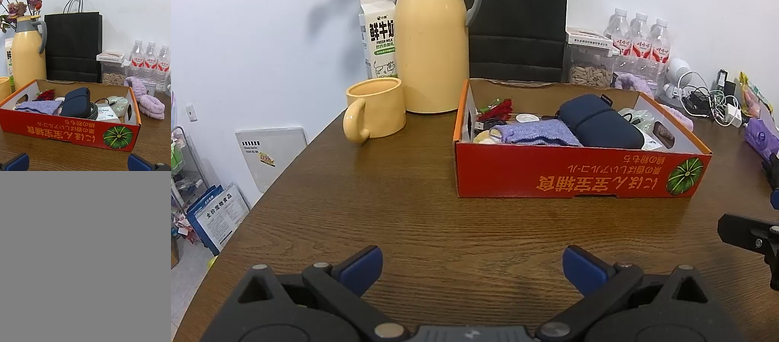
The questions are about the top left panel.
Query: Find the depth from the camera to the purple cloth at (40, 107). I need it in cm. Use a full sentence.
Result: The purple cloth at (40, 107) is at a depth of 33.6 centimetres.
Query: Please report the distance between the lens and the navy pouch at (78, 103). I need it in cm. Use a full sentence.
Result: From where the picture was taken, the navy pouch at (78, 103) is about 33.9 centimetres away.
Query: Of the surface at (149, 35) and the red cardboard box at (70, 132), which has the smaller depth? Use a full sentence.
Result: For the surface at (149, 35) versus the red cardboard box at (70, 132), closer to the camera is the red cardboard box at (70, 132).
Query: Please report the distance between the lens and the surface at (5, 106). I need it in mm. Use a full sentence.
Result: The camera sees the surface at (5, 106) at a depth of 352 millimetres.
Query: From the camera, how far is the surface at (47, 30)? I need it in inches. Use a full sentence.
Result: From the viewpoint of this photo, the surface at (47, 30) is 25.8 inches away.
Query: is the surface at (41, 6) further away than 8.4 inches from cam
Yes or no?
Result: Yes.
